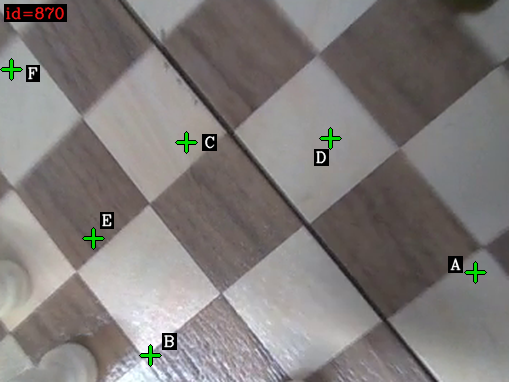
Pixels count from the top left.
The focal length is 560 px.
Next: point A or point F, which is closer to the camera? Point A
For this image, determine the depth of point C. 147 millimeters
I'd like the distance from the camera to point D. 139 millimeters
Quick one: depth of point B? 150 millimeters
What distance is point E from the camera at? 154 millimeters
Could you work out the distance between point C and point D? 37 millimeters
